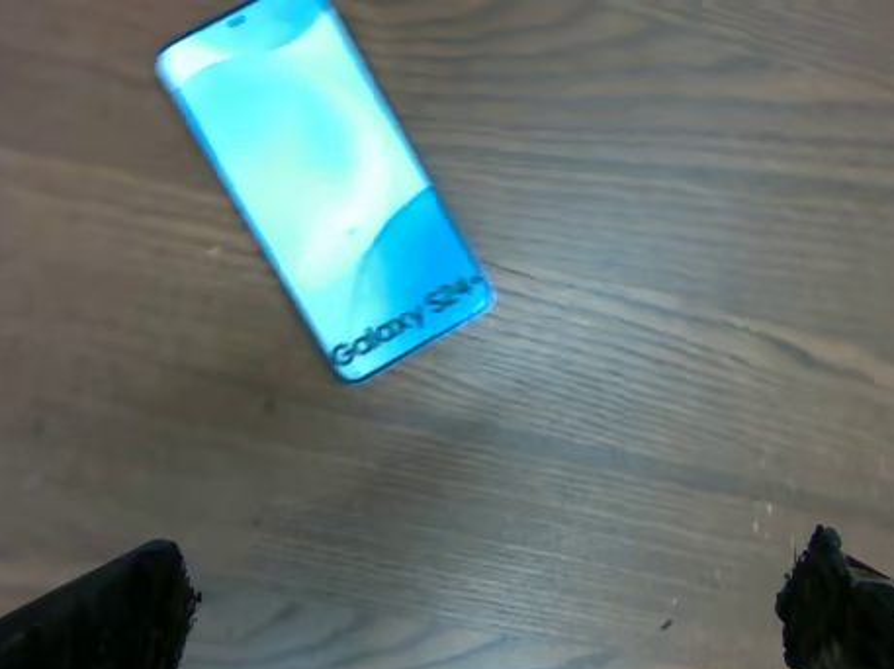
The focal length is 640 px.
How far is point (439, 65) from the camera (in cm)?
27.1
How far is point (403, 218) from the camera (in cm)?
26.2
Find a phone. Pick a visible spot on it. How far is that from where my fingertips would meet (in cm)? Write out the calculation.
Where the fingertips would meet: pixel (494, 578), depth ≈ 9.5 cm
Phone: pixel (267, 77), depth ≈ 25.5 cm
Forward = object depth − fingertip depth = 25.5 − 9.5 = 16.0 cm
Right of the fingertips ≈ -9.3 cm
Down from the fingertips ≈ -14.5 cm
Total distance = √(forward² + right² + down²) = √(16.0² + (-9.3)² + (-14.5)²) = 23.5 cm
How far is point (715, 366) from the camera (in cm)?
28.8
